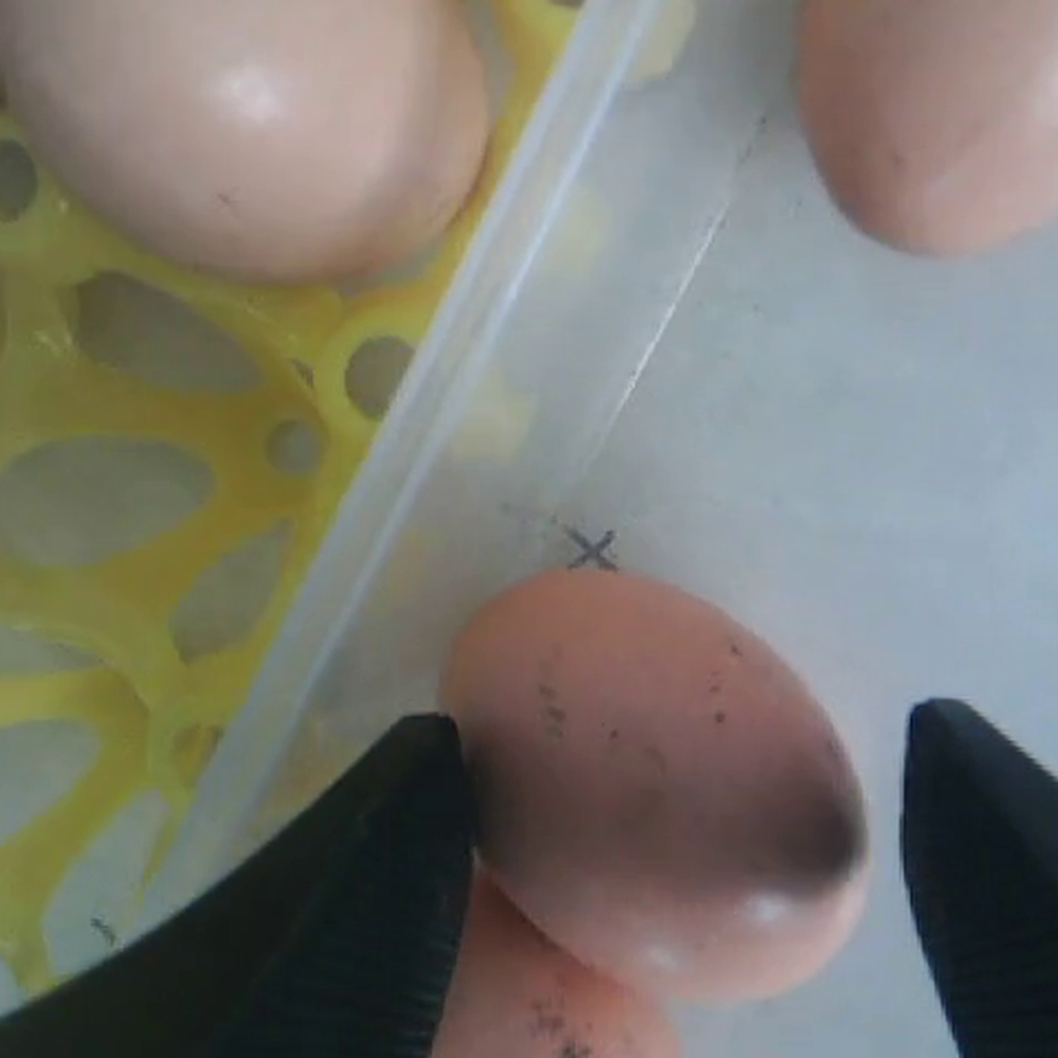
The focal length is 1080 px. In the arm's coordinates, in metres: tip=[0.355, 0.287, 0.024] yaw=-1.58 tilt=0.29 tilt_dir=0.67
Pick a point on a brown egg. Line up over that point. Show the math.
Brown egg: pixel (272, 142)
Spot straight below the gripper: (682, 790)
Offset right in the picture ≈ -0.039 m
Offset up in the picture ≈ 0.067 m
Picture right, in the arm's axes = (cos(yaw), sin(yaw)) = (cos(-1.58), sin(-1.58)) = (-0.009, -1.000)
Picture up, in the arm's axes = (-sin(yaw), cos(yaw)) = (1.000, -0.009)
Move = offset right · picture right + offset up · picture up = -0.039 · (-0.009, -1.000) + 0.067 · (1.000, -0.009) = (0.067, 0.038) m
Target = tip + move = (0.355, 0.287) + (0.067, 0.038) = (0.422, 0.325) m
Length of the move = √(0.067² + 0.038²) = 0.077 m
Lined up to begin with (within 0.02 m)? 0.077 ≥ 0.02, so no
